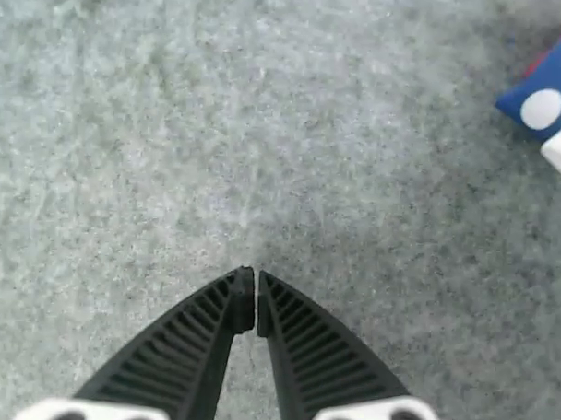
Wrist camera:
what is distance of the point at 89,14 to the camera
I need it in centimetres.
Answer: ~15.0 cm.
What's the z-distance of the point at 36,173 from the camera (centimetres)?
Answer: ~14.7 cm.
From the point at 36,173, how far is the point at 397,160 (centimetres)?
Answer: ~12.4 cm.
